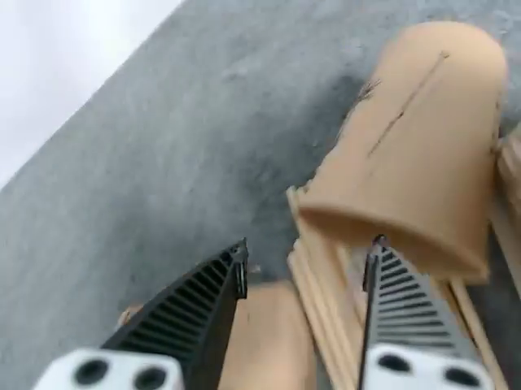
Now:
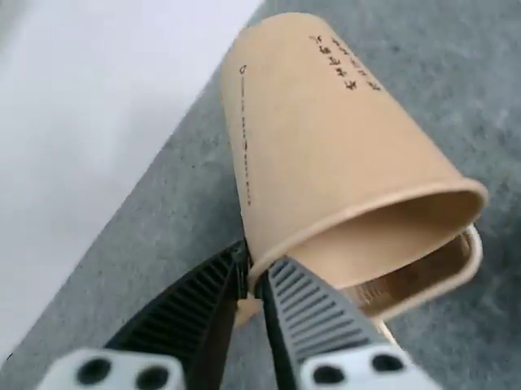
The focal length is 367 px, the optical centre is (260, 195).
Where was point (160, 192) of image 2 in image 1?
[142, 114]
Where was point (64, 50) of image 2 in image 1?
out of view
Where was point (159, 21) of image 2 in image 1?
out of view
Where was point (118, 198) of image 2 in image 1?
[67, 105]
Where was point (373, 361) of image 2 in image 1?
on the gripper
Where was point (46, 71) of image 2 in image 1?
out of view
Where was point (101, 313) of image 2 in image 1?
[27, 286]
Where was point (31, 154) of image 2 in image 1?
out of view
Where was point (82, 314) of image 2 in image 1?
[0, 279]
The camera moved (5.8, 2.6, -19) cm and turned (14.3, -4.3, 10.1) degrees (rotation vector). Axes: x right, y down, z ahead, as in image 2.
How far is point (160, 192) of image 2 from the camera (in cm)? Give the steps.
Same point in image 1: (142, 114)
Lens distortion: small
Corrected for the turn = (142, 114) rotated by (-14.3, 4.3, -10.1) degrees = (169, 226)
Shift in y = 226 - 192 = 34 px
Pixels from centre = 226 - 195 = 31 px
Depth = (focal length * move down - pixels from centre * move ahead) / shift = (367 * 2.6 - 31 * (-19)) / 34 = (954.2 - (-589)) / 34 = 1543.2 / 34 = 45.4 cm
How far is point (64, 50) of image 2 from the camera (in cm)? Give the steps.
Same point in image 1: out of view, so can't triangulate
Depth: about 34.9 cm
